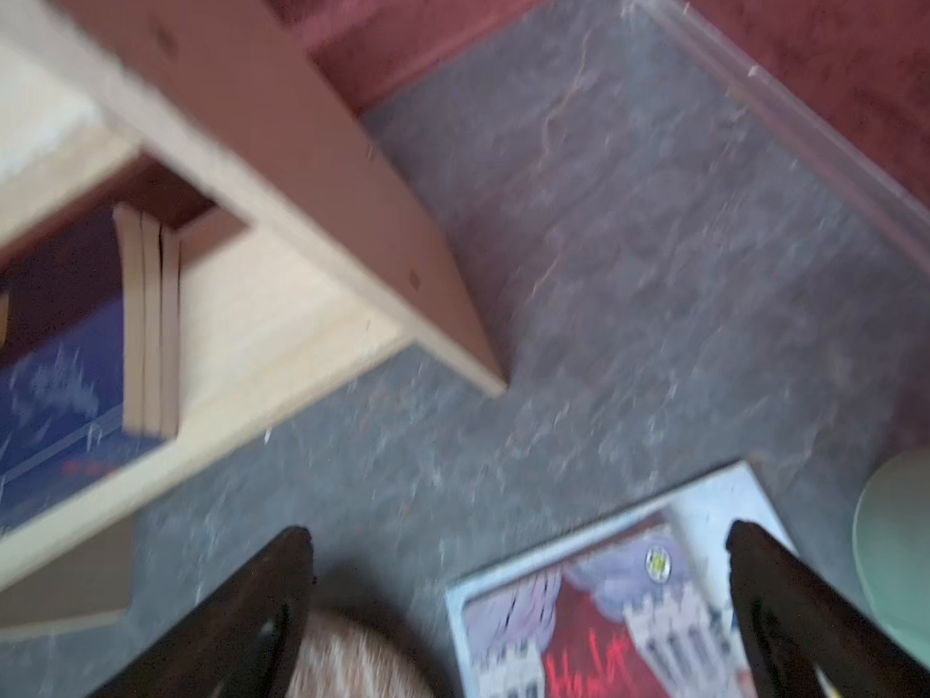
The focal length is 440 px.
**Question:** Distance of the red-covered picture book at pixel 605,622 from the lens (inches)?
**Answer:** 9.2 inches

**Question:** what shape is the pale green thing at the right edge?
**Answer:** rounded

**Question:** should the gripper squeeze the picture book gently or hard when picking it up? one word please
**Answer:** gently

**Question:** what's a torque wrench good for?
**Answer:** it lets you tighten a bolt or nut to a set amount of turning force.

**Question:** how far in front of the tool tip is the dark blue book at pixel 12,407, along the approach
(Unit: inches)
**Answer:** 4.3 inches

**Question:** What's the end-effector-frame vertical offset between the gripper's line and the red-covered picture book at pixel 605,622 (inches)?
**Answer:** down by 6.3 inches

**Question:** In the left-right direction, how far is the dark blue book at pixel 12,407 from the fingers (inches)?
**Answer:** left by 10.0 inches

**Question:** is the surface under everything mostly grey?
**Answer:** yes, it's grey

